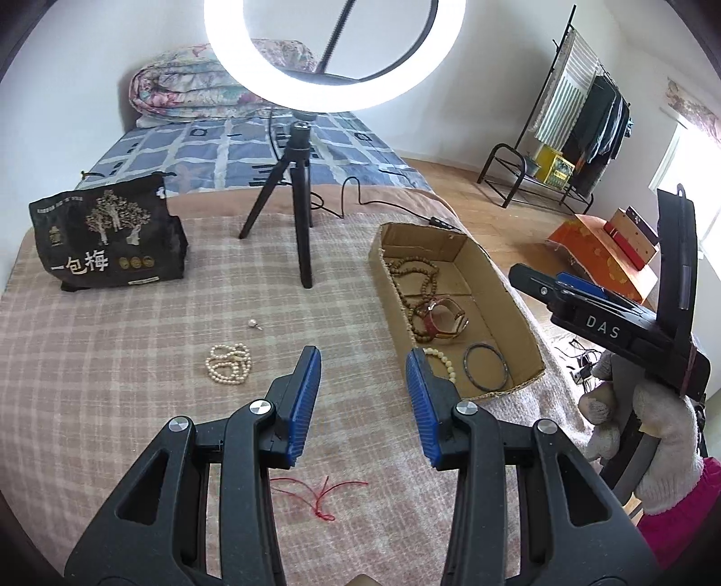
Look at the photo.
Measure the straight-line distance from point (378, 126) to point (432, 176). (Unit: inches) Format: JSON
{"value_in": 18.4}
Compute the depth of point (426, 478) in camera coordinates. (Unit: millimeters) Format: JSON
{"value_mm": 223}
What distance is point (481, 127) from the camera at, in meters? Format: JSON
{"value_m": 1.704}
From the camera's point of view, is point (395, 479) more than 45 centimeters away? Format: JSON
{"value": false}
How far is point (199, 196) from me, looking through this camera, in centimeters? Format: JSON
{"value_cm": 43.1}
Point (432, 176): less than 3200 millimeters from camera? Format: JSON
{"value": true}
